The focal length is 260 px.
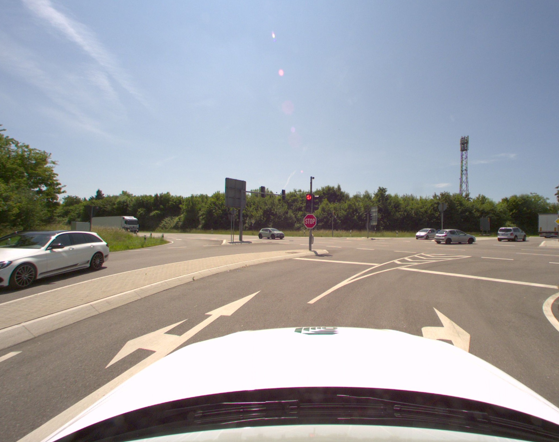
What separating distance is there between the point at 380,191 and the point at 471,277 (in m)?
59.5

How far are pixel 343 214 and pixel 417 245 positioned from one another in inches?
1377

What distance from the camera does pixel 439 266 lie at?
10.2 metres

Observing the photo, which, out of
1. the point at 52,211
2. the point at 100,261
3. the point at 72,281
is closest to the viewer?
the point at 72,281

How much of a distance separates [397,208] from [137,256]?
57.5 meters

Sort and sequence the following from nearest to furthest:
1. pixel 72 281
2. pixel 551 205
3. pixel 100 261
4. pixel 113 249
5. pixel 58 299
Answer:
pixel 58 299
pixel 72 281
pixel 100 261
pixel 113 249
pixel 551 205

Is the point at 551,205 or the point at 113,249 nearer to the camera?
the point at 113,249

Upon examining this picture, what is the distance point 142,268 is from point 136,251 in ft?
28.6

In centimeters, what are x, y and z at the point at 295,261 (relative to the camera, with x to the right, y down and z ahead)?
(81, 186, 1219)

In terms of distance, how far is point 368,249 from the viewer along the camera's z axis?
62.8ft

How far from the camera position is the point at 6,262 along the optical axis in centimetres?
766

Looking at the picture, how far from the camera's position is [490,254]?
48.9 ft

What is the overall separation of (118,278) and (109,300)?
2.67 metres

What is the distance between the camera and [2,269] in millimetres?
7689

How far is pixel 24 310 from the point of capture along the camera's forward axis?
16.2 ft

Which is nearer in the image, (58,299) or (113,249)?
(58,299)

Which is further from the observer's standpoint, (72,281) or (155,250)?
(155,250)

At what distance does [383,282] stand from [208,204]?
210 feet

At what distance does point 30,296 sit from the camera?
6.13m

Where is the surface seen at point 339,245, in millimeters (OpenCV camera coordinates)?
(5460, 2169, 23016)

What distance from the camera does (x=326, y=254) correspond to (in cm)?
1525

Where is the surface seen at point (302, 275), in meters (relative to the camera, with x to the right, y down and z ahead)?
(0.79, 1.73, 8.38)

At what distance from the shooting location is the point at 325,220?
5835 centimetres
